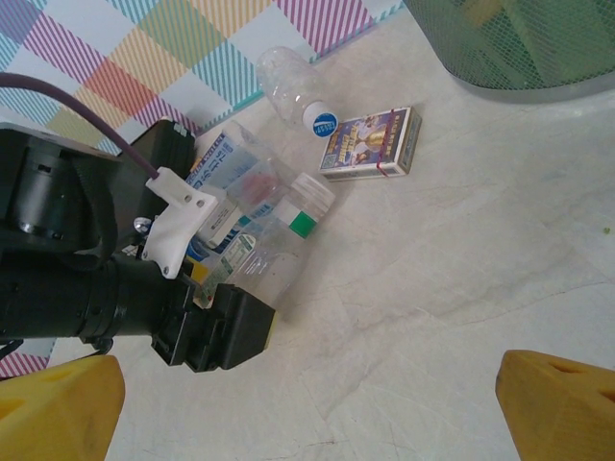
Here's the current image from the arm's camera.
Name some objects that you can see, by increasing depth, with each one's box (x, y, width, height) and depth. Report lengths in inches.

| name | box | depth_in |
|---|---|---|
| green mesh basket | [405, 0, 210, 90] | 9.3 |
| clear plastic bottle | [202, 173, 132, 134] | 12.6 |
| clear plastic bottle | [257, 47, 81, 90] | 15.0 |

